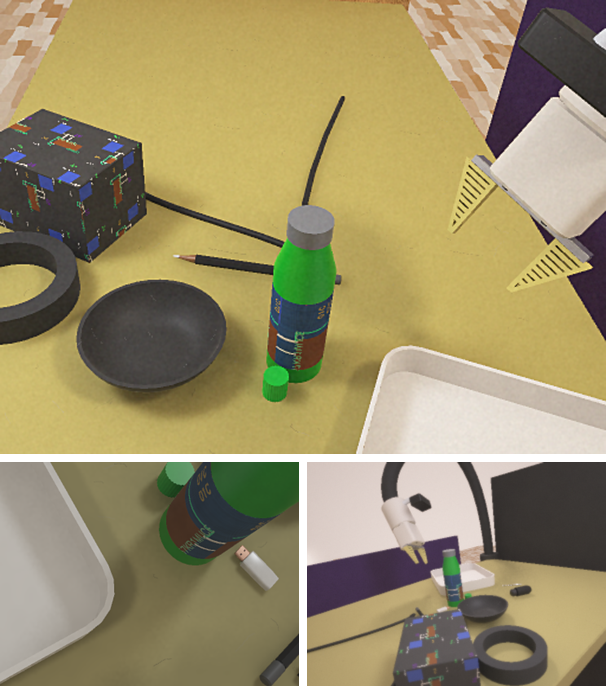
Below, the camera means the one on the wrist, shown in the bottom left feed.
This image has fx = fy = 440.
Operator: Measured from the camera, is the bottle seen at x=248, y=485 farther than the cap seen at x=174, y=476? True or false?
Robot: False.
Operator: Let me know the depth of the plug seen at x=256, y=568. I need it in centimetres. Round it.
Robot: 27 centimetres.
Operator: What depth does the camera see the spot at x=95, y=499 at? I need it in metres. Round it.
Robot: 0.26 metres.
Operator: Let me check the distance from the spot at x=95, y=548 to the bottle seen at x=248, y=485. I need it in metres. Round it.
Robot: 0.09 metres.
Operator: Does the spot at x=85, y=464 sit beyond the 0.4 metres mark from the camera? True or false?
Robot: False.
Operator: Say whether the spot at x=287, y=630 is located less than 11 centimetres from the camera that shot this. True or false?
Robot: False.
